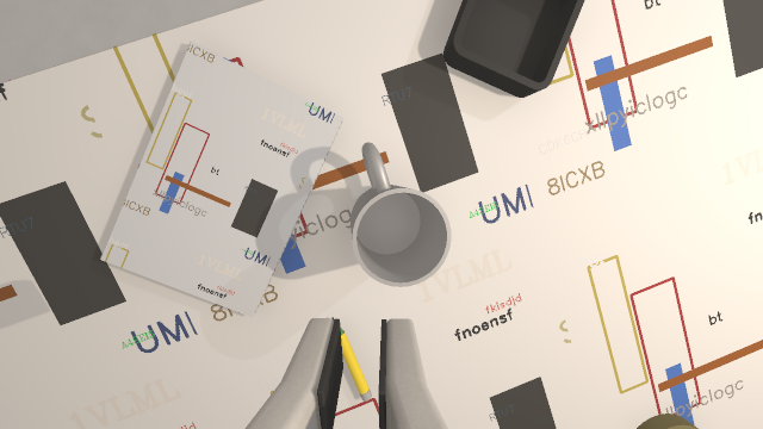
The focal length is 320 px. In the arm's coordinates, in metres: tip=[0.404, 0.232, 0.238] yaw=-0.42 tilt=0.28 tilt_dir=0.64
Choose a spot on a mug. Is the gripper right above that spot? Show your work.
Mug: at (397, 229)
Where the gripper would land: (351, 234)
Error right in the image ≈ 0.043 m
Error up in the image ≈ 0.004 m
Image right, in the arm's axes = (cos(yaw), sin(yaw)) = (cos(-0.42), sin(-0.42)) = (0.913, -0.408)
Image up, in the arm's axes = (-sin(yaw), cos(yaw)) = (0.408, 0.913)
Move = error right * image right + error up * image up = 0.043 * (0.913, -0.408) + 0.004 * (0.408, 0.913) = (0.041, -0.014) m
New position = tip + move = (0.404, 0.232) + (0.041, -0.014) = (0.445, 0.218) m
Distance to move = sqrt(0.041^2 + (-0.014)^2) = 0.043 m
Lined up (within 0.02 m)? 0.043 >= 0.02, so no
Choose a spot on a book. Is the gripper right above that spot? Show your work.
Book: at (221, 182)
Where the gripper would land: (351, 234)
Error right in the image ≈ -0.109 m
Error up in the image ≈ 0.050 m
Image right, in the arm's axes = (cos(yaw), sin(yaw)) = (cos(-0.42), sin(-0.42)) = (0.913, -0.408)
Image up, in the arm's axes = (-sin(yaw), cos(yaw)) = (0.408, 0.913)
Move = error right * image right + error up * image up = -0.109 * (0.913, -0.408) + 0.050 * (0.408, 0.913) = (-0.079, 0.090) m
New position = tip + move = (0.404, 0.232) + (-0.079, 0.090) = (0.325, 0.322) m
Distance to move = sqrt((-0.079)^2 + 0.090^2) = 0.120 m
Lined up (within 0.02 m)? 0.120 >= 0.02, so no
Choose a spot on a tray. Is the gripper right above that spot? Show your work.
Tray: at (512, 42)
Where the gripper would land: (351, 234)
Error right in the image ≈ 0.149 m
Error up in the image ≈ 0.173 m
Image right, in the arm's axes = (cos(yaw), sin(yaw)) = (cos(-0.42), sin(-0.42)) = (0.913, -0.408)
Image up, in the arm's axes = (-sin(yaw), cos(yaw)) = (0.408, 0.913)
Move = error right * image right + error up * image up = 0.149 * (0.913, -0.408) + 0.173 * (0.408, 0.913) = (0.207, 0.097) m
New position = tip + move = (0.404, 0.232) + (0.207, 0.097) = (0.611, 0.329) m
Distance to move = sqrt(0.207^2 + 0.097^2) = 0.229 m
Lined up (within 0.02 m)? 0.229 >= 0.02, so no
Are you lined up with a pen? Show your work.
Pen: at (354, 367)
Where the gripper would land: (351, 234)
Error right in the image ≈ 0.001 m
Error up in the image ≈ -0.127 m
Image right, in the arm's axes = (cos(yaw), sin(yaw)) = (cos(-0.42), sin(-0.42)) = (0.913, -0.408)
Image up, in the arm's axes = (-sin(yaw), cos(yaw)) = (0.408, 0.913)
Move = error right * image right + error up * image up = 0.001 * (0.913, -0.408) + (-0.127) * (0.408, 0.913) = (-0.051, -0.116) m
New position = tip + move = (0.404, 0.232) + (-0.051, -0.116) = (0.353, 0.116) m
Distance to move = sqrt((-0.051)^2 + (-0.116)^2) = 0.127 m
Lined up (within 0.02 m)? 0.127 >= 0.02, so no
